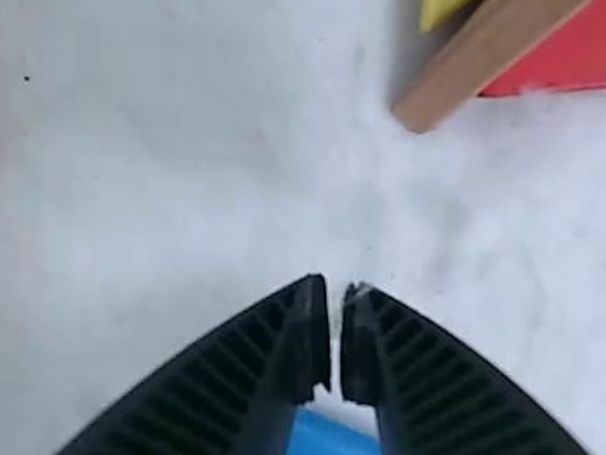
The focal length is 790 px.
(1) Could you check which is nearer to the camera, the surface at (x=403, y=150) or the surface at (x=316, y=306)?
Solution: the surface at (x=316, y=306)
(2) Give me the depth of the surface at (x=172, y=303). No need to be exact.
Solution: 17 cm
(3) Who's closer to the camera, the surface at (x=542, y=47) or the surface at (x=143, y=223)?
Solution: the surface at (x=542, y=47)
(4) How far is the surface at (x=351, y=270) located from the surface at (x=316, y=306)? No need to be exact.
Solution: 4 cm
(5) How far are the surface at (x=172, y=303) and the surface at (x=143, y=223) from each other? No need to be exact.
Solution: 2 cm
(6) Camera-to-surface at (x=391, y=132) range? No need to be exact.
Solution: 15 cm
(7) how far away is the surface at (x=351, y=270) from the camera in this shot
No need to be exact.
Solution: 16 cm
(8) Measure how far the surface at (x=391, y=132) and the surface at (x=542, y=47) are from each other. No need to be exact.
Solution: 3 cm
